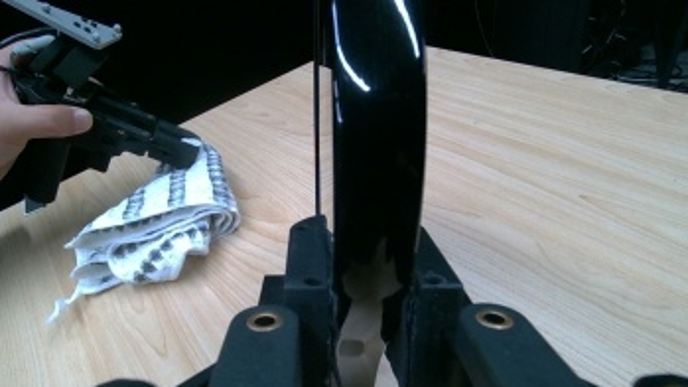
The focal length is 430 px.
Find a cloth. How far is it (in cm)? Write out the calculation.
Pixel: (178, 214)
Opposite edges: (47, 319), (225, 176)
Span in pixels = sqrt((225 - 47)**2 + (319 - 176)**2) = 228 px
True span ~ 17.3 cm
Distance = focal length * true span / span in pixels = 430 * 17.3 / 228 = 32.6 cm
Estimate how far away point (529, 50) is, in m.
1.433
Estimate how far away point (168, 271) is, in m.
0.312
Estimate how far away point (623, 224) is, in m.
0.281
